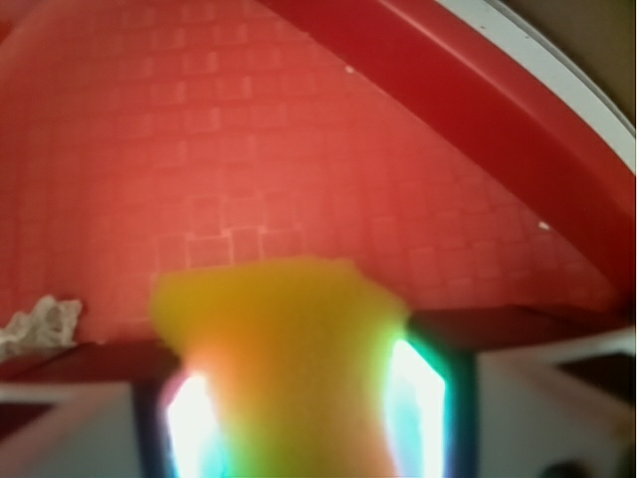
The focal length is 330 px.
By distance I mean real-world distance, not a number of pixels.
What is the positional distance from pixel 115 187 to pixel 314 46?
0.187 feet

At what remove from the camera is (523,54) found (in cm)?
9.4

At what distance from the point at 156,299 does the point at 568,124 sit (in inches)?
3.70

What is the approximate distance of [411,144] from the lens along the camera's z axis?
0.08m

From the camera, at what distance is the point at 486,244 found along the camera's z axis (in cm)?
7.3

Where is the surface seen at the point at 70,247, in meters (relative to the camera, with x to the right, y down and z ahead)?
(-0.049, 0.001, 0.067)

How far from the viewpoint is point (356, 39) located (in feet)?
0.24

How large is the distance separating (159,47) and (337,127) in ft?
0.15

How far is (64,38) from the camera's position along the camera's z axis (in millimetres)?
74

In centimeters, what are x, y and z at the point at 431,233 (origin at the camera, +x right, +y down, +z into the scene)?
(2.9, -0.2, 7.3)

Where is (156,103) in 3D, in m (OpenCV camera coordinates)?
(-0.033, -0.032, 0.072)

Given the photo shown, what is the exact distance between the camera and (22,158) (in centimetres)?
6.8

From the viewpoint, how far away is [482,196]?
7.5 cm

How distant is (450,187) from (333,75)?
38 mm

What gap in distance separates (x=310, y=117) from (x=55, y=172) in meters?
0.06

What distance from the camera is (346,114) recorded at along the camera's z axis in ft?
0.25

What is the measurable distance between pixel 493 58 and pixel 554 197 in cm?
3.4

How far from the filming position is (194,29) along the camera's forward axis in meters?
0.08
